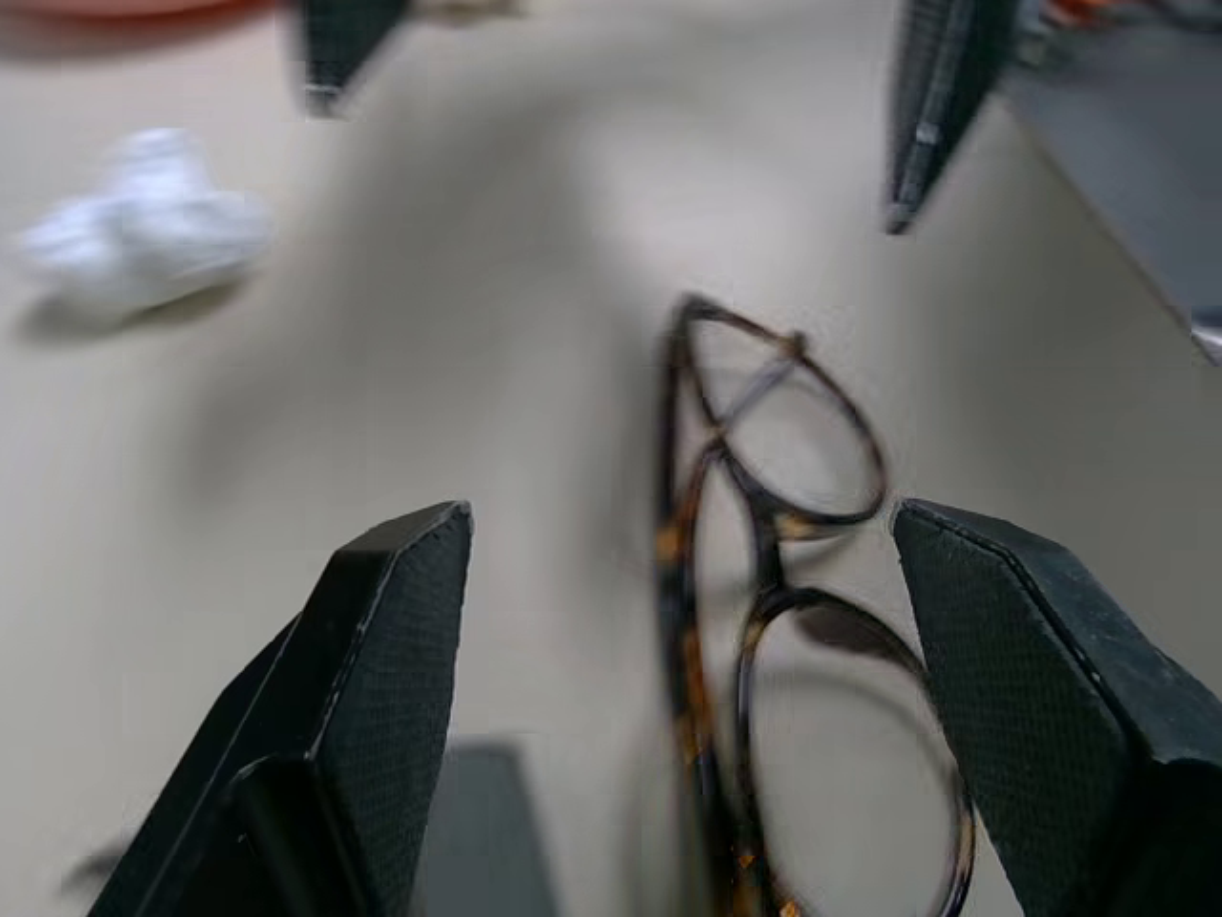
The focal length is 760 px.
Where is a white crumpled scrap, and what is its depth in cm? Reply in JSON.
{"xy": [140, 243], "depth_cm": 18.5}
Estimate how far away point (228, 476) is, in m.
0.16
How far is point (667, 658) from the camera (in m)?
0.13
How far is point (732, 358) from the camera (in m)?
0.17
